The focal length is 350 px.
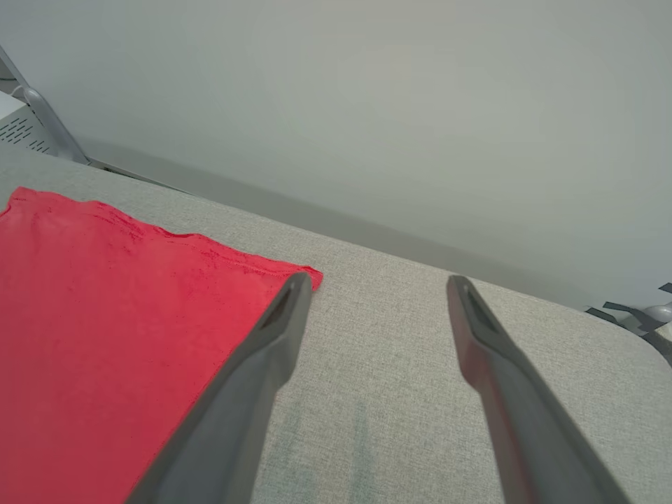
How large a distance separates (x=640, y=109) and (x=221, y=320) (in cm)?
42.8

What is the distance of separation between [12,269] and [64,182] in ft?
0.395

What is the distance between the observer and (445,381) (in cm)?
28.8

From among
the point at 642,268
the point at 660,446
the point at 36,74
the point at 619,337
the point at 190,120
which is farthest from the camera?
the point at 36,74

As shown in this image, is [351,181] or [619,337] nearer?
[619,337]

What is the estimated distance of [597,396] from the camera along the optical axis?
0.288 m

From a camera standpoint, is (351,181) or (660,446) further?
(351,181)

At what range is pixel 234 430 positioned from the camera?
2.49 inches

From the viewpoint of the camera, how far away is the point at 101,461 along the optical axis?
0.244 metres

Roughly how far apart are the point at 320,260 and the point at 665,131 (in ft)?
1.175

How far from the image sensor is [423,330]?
31.5 cm

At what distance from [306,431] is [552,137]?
37.0 cm

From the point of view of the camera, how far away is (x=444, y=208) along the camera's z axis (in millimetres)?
490

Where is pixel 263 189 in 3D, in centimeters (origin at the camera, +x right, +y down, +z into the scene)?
(-12.8, -11.2, 62.7)

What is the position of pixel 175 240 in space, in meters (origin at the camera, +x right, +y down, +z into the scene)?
(-0.160, -0.011, 0.357)

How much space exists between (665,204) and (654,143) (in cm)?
8.8

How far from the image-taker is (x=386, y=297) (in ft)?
1.097

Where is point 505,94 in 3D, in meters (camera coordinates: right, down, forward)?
(0.172, -0.159, 0.331)

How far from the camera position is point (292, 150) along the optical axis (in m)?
0.521

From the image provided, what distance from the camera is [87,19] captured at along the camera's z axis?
47.6cm

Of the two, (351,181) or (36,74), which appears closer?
(351,181)

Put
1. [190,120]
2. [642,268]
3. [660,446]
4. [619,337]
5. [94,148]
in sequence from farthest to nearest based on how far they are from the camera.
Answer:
[94,148]
[190,120]
[642,268]
[619,337]
[660,446]

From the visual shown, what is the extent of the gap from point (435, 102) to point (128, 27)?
412 millimetres
